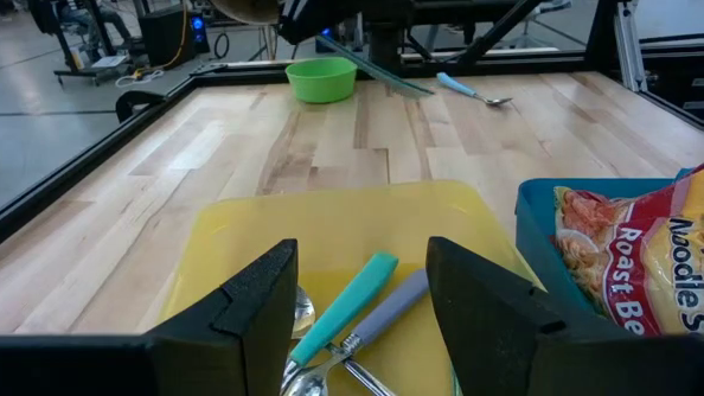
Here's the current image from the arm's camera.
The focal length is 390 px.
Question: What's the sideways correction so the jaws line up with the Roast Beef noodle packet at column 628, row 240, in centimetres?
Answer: Right by 13.4 cm

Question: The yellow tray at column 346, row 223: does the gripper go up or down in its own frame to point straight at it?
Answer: Down

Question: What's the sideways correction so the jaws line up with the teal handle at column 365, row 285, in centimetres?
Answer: Right by 1.4 cm

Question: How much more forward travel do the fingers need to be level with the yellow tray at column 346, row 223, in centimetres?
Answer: Roughly 15.0 cm

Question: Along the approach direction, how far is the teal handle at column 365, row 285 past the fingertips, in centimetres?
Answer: Roughly 12.1 cm

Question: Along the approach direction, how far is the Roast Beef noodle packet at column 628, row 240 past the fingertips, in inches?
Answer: Roughly 2.6 in

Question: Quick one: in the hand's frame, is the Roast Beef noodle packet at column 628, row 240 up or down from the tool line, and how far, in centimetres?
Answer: Down by 3.1 cm

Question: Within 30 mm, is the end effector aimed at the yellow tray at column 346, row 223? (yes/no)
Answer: No

